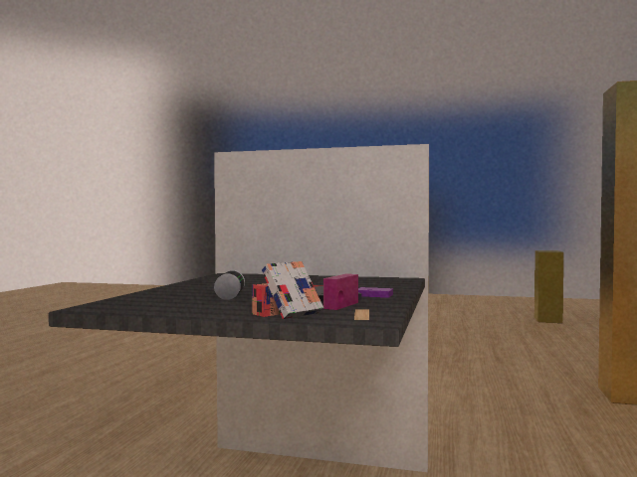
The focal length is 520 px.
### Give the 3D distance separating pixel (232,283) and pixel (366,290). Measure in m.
0.311

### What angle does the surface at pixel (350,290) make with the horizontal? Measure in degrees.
90

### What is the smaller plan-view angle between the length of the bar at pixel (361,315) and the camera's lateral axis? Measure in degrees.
85

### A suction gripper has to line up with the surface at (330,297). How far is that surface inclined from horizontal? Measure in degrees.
90

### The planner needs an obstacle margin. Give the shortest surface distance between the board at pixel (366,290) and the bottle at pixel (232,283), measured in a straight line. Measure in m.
0.267

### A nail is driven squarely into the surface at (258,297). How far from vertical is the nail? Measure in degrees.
90

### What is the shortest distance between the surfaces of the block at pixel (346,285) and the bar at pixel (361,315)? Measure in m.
0.041

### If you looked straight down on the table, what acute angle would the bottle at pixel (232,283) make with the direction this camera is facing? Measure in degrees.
1

